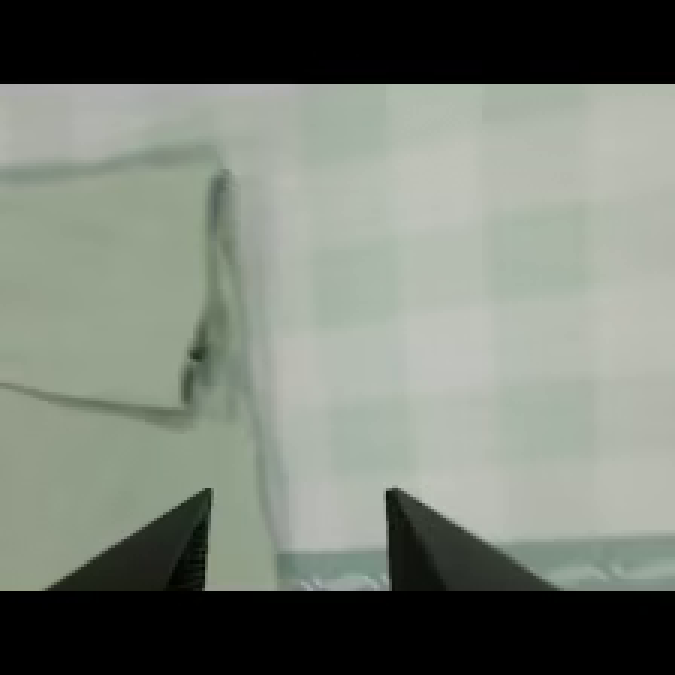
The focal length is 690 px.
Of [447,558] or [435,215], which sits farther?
[435,215]

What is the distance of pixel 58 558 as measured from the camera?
419 mm

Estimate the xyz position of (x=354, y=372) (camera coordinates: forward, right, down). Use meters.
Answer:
(0.340, 0.030, -0.001)

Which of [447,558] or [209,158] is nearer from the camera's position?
[447,558]

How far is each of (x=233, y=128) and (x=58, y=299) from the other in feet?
0.454

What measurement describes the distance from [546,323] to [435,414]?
65 mm

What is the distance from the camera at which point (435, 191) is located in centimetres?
31.3

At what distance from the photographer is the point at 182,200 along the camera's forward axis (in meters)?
0.351

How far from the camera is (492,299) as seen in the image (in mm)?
314

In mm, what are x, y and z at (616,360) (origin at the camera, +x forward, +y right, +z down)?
(302, 141, -7)

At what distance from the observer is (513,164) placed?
30.1 centimetres

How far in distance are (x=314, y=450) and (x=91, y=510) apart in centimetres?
14.5

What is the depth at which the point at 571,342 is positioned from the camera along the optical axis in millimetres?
306

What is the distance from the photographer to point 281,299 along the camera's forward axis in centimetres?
34.5

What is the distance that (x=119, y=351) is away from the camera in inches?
14.99

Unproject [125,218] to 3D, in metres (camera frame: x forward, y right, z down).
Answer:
(0.364, -0.088, -0.083)

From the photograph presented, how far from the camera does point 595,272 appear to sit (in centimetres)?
29.8

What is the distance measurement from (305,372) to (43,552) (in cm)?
20.7

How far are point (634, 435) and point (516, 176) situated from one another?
0.125 m

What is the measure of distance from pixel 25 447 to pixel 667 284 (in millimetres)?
348
